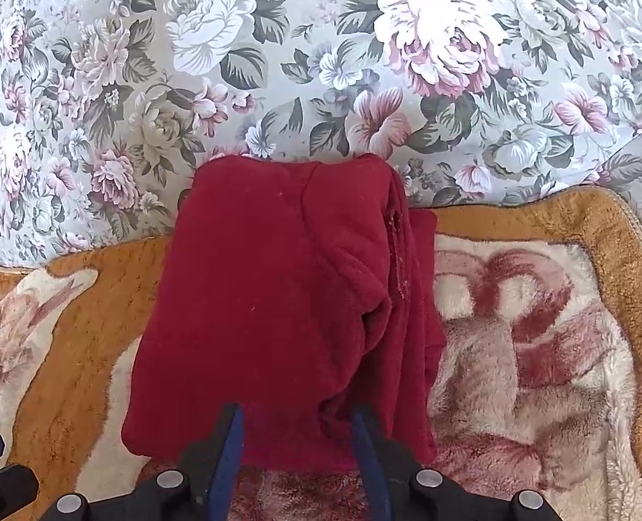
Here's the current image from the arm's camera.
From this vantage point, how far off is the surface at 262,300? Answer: 17.5 centimetres
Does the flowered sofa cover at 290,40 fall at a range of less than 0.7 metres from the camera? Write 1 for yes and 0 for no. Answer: 1
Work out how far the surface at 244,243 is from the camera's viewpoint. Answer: 20.7 centimetres
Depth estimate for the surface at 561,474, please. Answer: 12.8 centimetres
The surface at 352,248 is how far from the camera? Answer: 18.1 centimetres
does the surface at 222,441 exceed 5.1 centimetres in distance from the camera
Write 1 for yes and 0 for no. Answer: 1
